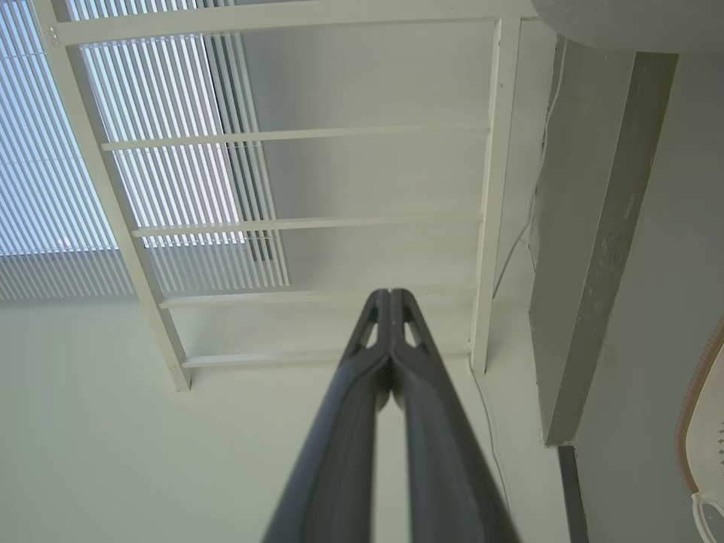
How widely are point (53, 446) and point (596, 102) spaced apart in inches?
64.81

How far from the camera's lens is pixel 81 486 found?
3.421ft

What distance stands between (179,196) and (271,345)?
18.86 inches

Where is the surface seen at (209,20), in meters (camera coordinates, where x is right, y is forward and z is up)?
(-0.281, 0.675, 0.461)

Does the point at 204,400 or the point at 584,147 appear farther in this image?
the point at 204,400

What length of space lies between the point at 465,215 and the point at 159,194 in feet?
2.449

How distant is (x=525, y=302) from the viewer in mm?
1080

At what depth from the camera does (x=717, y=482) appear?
1.281 feet

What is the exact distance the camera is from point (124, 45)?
764 mm

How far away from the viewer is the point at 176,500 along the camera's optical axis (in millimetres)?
1011

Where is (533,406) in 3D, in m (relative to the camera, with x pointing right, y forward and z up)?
(0.478, 1.004, -0.376)

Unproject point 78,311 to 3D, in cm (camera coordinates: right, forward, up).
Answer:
(-94.2, 124.2, -13.2)

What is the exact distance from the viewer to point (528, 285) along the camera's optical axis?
3.563ft

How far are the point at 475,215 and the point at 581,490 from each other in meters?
0.782

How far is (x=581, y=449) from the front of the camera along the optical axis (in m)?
0.922

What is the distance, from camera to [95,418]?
43.69 inches

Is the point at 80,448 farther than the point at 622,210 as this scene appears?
Yes

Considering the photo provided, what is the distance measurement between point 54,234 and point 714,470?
164.7cm

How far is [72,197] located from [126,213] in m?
0.438

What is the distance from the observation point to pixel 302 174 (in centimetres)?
103.4
